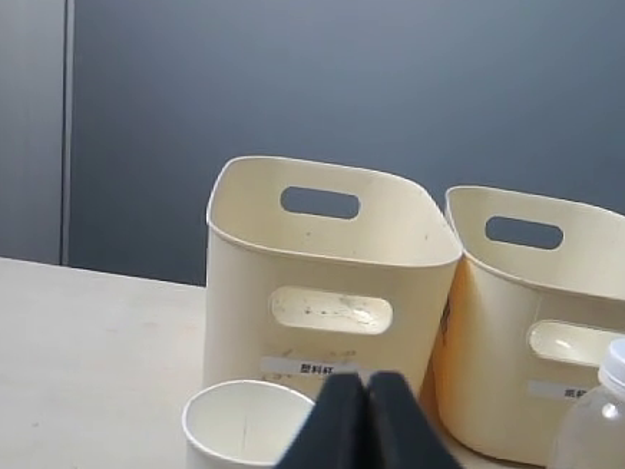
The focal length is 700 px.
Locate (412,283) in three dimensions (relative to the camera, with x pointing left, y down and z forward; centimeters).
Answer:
(-6.1, 3.0, 42.9)

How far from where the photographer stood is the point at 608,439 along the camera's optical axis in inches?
12.97

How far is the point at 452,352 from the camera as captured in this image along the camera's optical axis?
0.488m

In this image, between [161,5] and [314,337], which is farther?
[161,5]

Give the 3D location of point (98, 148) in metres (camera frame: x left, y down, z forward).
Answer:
(0.289, -0.117, 0.982)

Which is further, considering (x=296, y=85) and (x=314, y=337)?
(x=296, y=85)

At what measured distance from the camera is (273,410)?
381 millimetres

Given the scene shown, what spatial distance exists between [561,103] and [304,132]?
1.080 ft

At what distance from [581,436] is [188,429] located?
7.52 inches

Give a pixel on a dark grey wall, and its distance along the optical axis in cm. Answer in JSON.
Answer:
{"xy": [475, 69], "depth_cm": 87.1}

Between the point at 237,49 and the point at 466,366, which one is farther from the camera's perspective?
the point at 237,49

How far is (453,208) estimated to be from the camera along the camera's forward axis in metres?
0.625

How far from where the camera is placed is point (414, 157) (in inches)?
36.35

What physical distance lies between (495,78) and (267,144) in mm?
306

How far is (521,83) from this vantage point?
2.854 feet

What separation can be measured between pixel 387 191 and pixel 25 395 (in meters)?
0.331

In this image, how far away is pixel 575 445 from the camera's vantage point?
0.342 m

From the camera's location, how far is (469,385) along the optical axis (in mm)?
469
